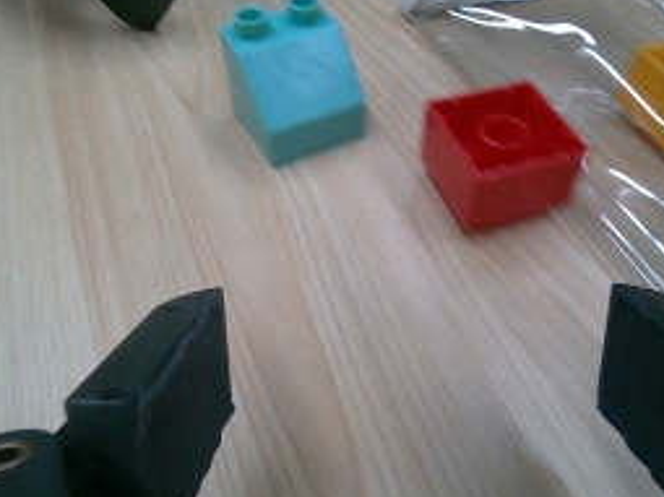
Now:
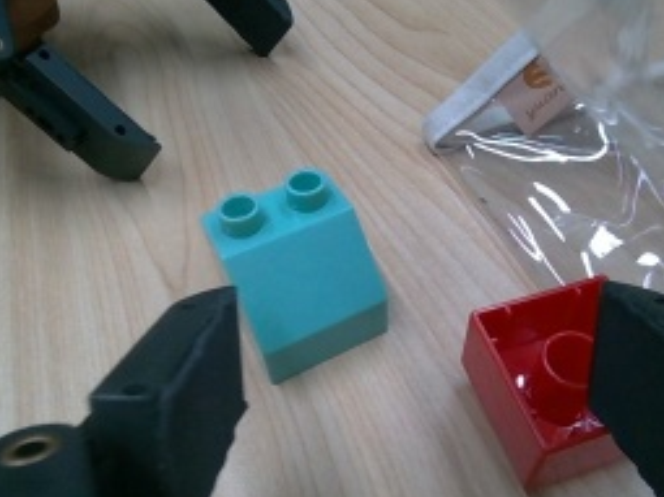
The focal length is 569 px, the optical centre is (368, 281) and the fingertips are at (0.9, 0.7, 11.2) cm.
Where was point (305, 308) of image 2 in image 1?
[302, 99]
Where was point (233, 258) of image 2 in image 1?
[244, 54]
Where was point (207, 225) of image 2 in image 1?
[223, 31]
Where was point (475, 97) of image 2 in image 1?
out of view
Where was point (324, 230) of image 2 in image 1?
[316, 41]
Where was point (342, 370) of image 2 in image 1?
[328, 161]
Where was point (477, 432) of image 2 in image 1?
[435, 206]
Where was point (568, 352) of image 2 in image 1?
[503, 129]
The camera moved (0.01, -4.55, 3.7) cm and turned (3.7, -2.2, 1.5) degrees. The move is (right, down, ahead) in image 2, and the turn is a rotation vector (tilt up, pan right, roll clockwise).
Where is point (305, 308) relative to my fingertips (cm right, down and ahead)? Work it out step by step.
In image 1: (302, 99)
Lens distortion: small
Corrected for the turn = (302, 99) rotated by (-3.7, 2.2, -1.5) degrees = (321, 141)
Disparity in y = 141 − 308 = -167 px
Pixels from centre = 141 − 281 = -140 px
Depth = (focal length × move down − pixels from centre × move ahead) ÷ disparity = (569 × (-4.55) − (-140) × 3.7) ÷ (-167) = (-2588.95 − (-518)) ÷ (-167) = -2070.95 ÷ (-167) = 12.4 cm
Right of the camera = (x − centre x) × depth ÷ focal length = (305 − 368) × 12.4 ÷ 569 = -1.4 cm
Down from the camera = (y − centre y) × depth ÷ focal length = (308 − 281) × 12.4 ÷ 569 = 0.6 cm
From the fingertips = (right, down, depth) − fingertips = (-1.4, 0.6, 12.4) − (0.9, 0.7, 11.2) = (-2.3, -0.1, 1.2) cm
Would closing now pinch that exact spot? maybe
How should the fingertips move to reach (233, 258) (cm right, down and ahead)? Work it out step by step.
In image 1: (244, 54)
Lens distortion: small
Corrected for the turn = (244, 54) rotated by (-3.7, 2.2, -1.5) degrees = (264, 100)
Disparity in y = 100 − 258 = -158 px
Pixels from centre = 100 − 281 = -181 px
Depth = (focal length × move down − pixels from centre × move ahead) ÷ disparity = (569 × (-4.55) − (-181) × 3.7) ÷ (-158) = (-2588.95 − (-669.7)) ÷ (-158) = -1919.25 ÷ (-158) = 12.1 cm
Right of the camera = (x − centre x) × depth ÷ focal length = (233 − 368) × 12.1 ÷ 569 = -2.9 cm
Down from the camera = (y − centre y) × depth ÷ focal length = (258 − 281) × 12.1 ÷ 569 = -0.5 cm
From the fingertips = (right, down, depth) − fingertips = (-2.9, -0.5, 12.1) − (0.9, 0.7, 11.2) = (-3.8, -1.2, 0.9) cm
Would closing now pinch that exact spot? maybe
